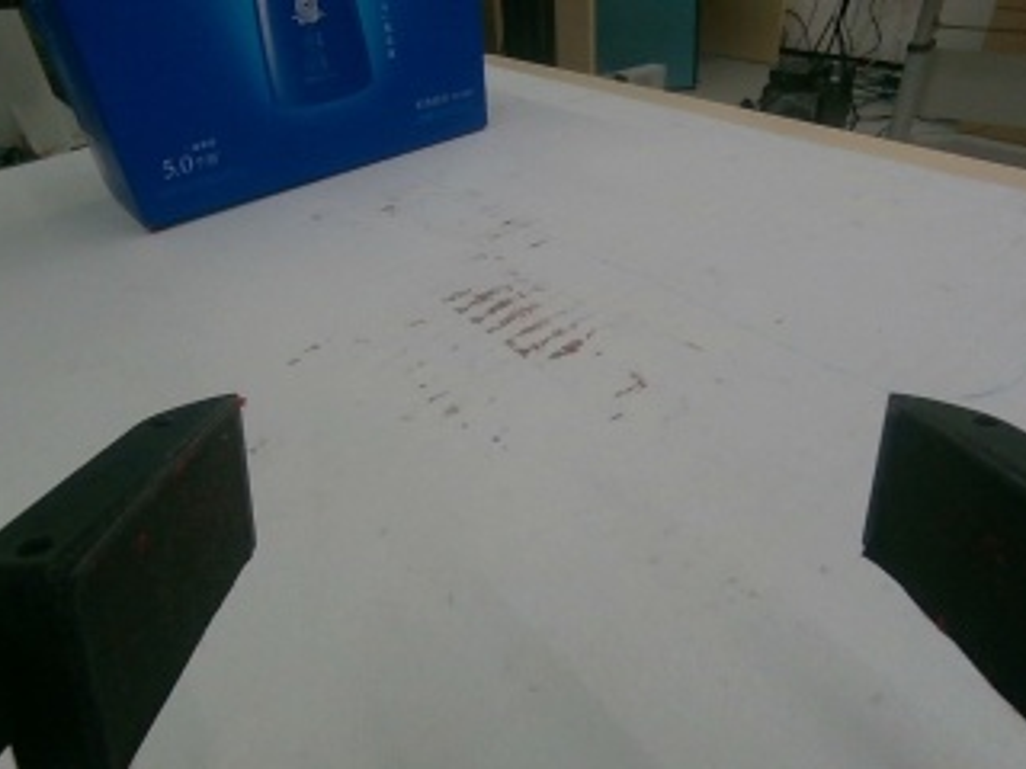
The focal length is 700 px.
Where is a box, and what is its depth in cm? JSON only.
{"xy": [283, 97], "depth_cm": 42.6}
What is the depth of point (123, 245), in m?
0.415
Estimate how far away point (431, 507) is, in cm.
22.2
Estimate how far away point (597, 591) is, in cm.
19.1
